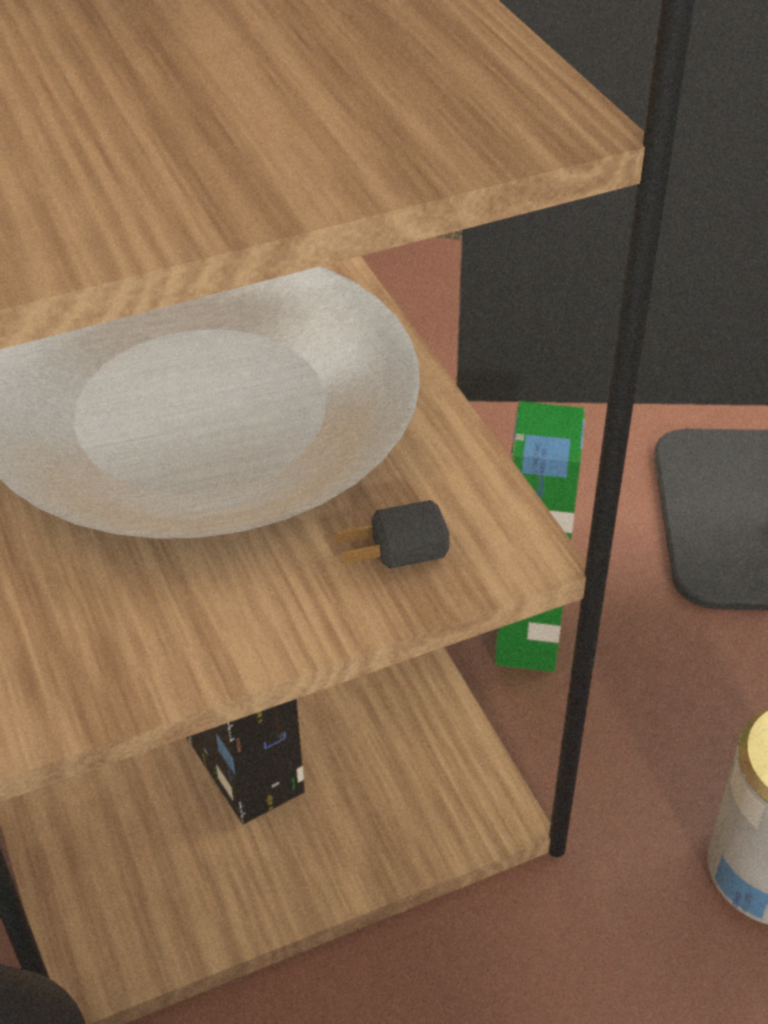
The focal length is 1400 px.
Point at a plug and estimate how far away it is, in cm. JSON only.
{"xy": [400, 535], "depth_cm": 62.2}
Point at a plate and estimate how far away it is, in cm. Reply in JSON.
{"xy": [208, 408], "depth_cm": 70.6}
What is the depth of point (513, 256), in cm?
82.3
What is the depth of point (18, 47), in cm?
53.0
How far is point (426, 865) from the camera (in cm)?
77.0
